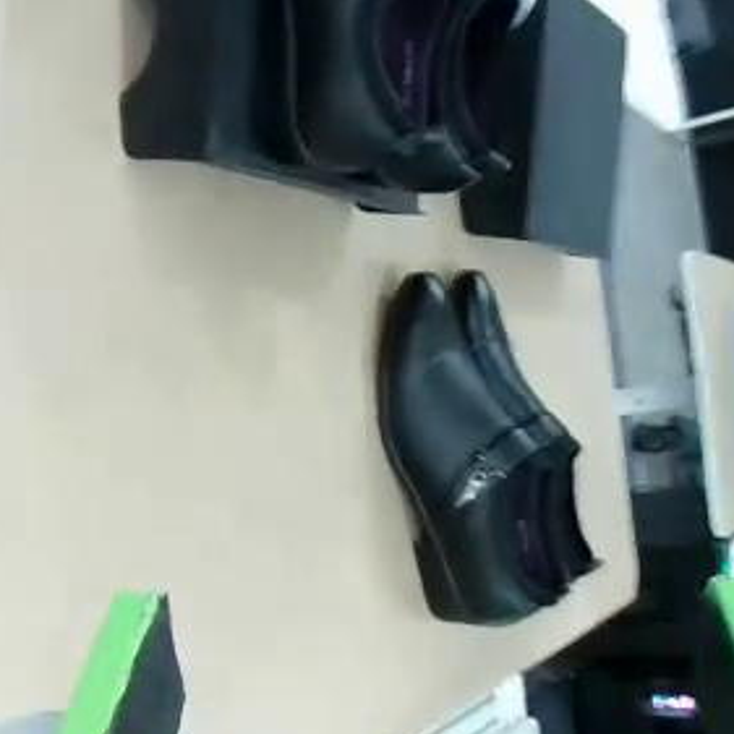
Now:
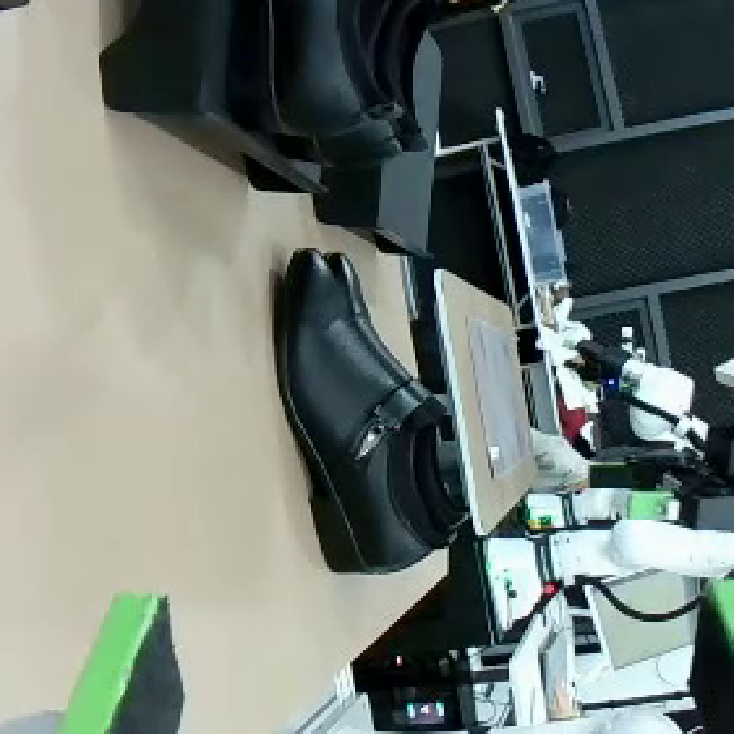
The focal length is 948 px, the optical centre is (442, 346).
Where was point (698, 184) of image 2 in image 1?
out of view
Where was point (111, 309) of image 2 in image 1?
[119, 372]
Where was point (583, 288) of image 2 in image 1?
out of view
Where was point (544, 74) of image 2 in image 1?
out of view
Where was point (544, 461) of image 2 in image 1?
out of view
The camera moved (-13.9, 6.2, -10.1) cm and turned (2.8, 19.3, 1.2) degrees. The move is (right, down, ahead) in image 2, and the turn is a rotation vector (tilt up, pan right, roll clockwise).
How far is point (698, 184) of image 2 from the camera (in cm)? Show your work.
In image 1: out of view, so can't triangulate
Depth by eye ≈ 480.2 cm
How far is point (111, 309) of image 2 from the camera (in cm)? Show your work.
In image 1: (119, 372)
Lens distortion: too large to triangulate
Depth by eye ≈ 50.1 cm
